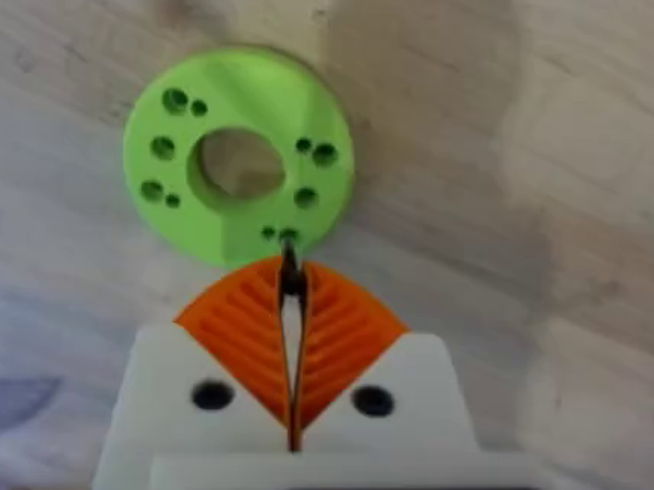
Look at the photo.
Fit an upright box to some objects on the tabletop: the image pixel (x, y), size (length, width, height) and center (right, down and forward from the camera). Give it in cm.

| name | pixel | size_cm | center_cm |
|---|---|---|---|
| green plastic ring | [268, 93] | [8.6, 8.1, 2.0] | [-3.4, -3.5, 21.6] |

